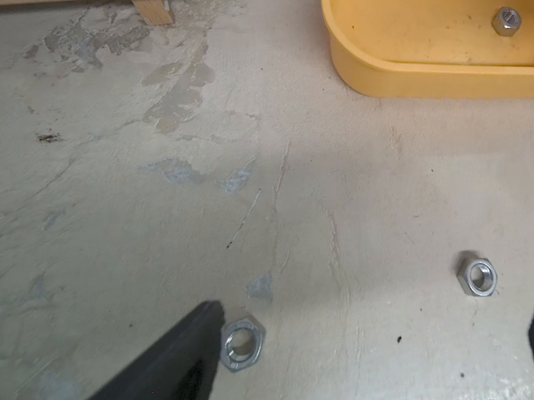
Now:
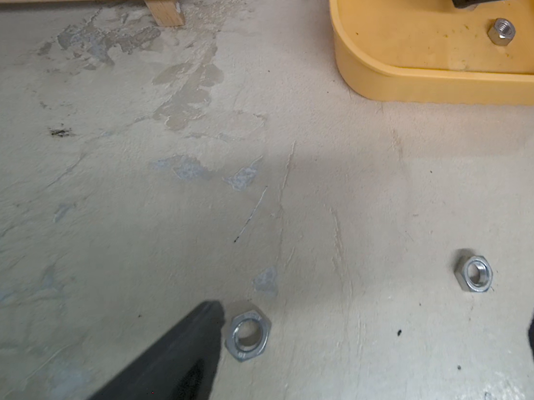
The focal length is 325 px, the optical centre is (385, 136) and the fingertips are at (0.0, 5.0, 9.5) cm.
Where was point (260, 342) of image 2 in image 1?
[253, 352]
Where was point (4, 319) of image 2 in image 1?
out of view
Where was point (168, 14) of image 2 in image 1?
[156, 12]
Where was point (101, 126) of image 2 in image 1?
[90, 130]
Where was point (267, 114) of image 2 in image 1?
[260, 114]
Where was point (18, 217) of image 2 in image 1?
[6, 226]
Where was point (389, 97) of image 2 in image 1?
[387, 93]
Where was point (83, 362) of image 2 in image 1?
[73, 373]
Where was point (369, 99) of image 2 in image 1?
[366, 95]
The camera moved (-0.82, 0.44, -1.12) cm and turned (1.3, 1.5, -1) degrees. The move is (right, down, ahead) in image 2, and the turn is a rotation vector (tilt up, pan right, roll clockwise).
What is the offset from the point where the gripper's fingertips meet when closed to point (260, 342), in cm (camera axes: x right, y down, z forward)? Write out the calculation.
In image 1: (253, 352)
Lens distortion: small
Without the rotation = (253, 352) rotated by (-1.3, -1.5, 1) degrees = (237, 363)
Parallax in x = 237 − 260 = -23 px
Pixels from centre = 237 − 385 = -148 px
Depth = (focal length × move right − pixels from centre × move ahead) ÷ parallax = (325 × (-0.82) − (-148) × (-1.12)) ÷ (-23) = (-266.5 − 165.76) ÷ (-23) = -432.26 ÷ (-23) = 18.8 cm
Right of the camera ≈ -7.2 cm
Down from the camera ≈ 11.2 cm
Offset = (right, down, depth) − fingertips = (-7.2, 11.2, 18.8) − (0.0, 5.0, 9.5) = (-7.2, 6.2, 9.3) cm
Between the fingers? no
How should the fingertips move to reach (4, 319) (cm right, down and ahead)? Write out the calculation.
In image 1: out of view, so can't triangulate
Estimated depth ≈ 17.8 cm
Right of the camera ≈ -21.0 cm
Down from the camera ≈ 9.5 cm
Offset = (right, down, depth) − fingertips = (-21.0, 9.5, 17.8) − (0.0, 5.0, 9.5) = (-21.0, 4.5, 8.3) cm
Between the fingers? no
